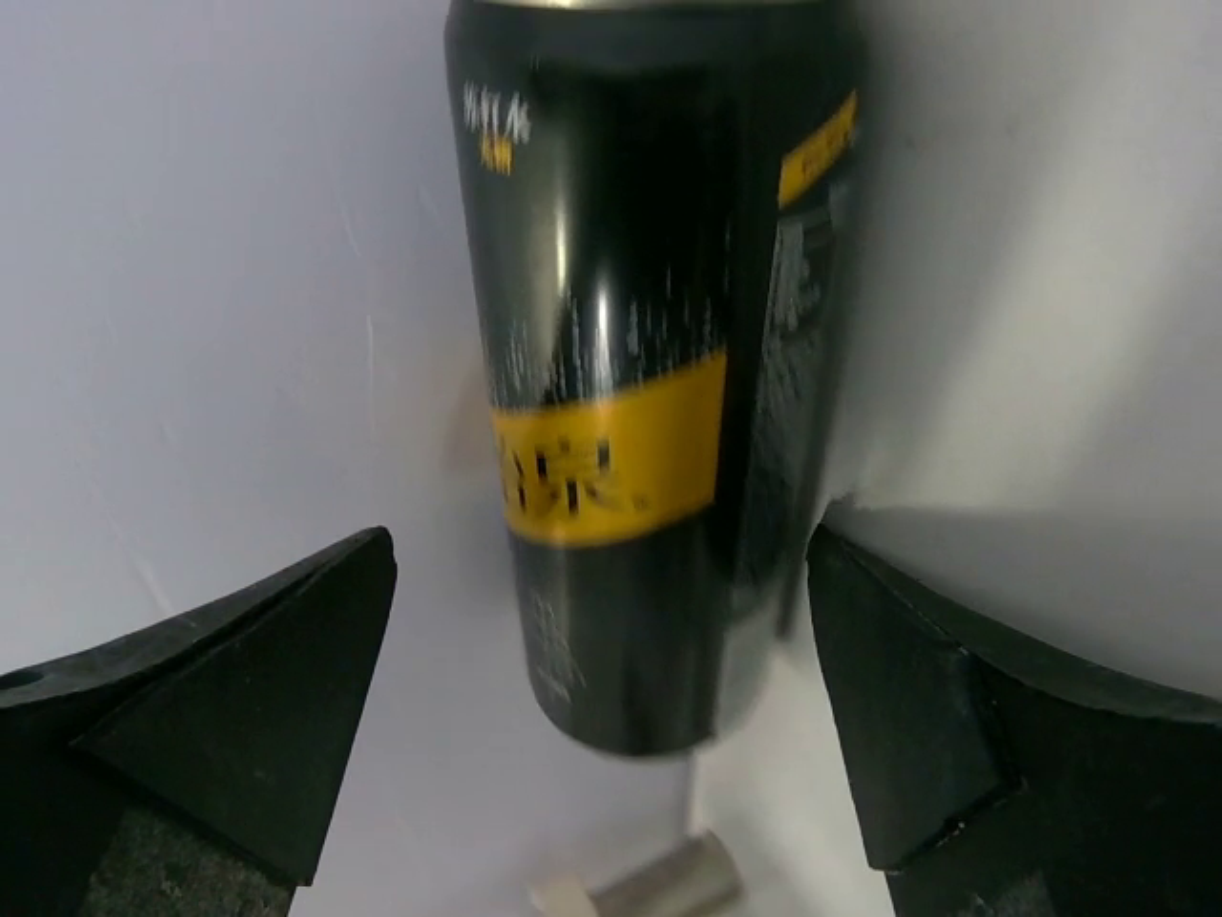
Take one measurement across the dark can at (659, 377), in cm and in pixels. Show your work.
Real size: about 5.0 cm
Endpoints: (487, 377), (825, 377)
Size in the image = 825 - 487 = 338 px
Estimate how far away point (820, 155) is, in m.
0.087
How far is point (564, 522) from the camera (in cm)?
11.6
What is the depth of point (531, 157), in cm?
8.4
